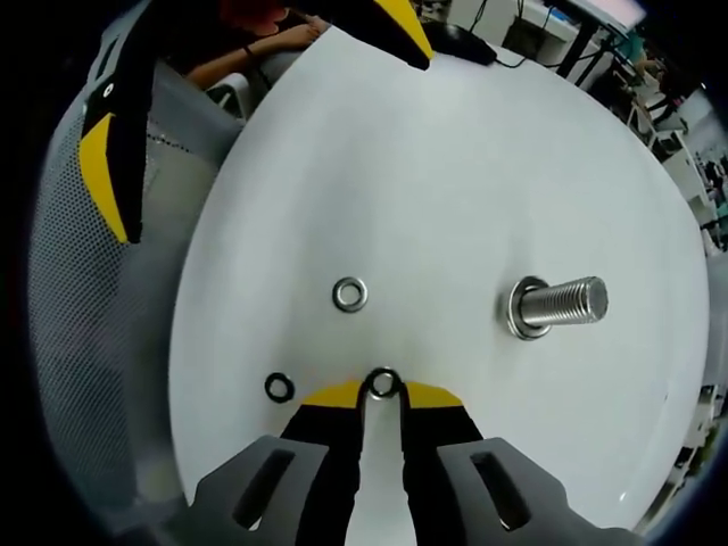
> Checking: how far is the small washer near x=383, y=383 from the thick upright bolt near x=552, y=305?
About 94 mm.
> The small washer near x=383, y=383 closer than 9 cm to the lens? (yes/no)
No.
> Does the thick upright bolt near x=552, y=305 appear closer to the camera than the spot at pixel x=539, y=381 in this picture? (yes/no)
Yes.
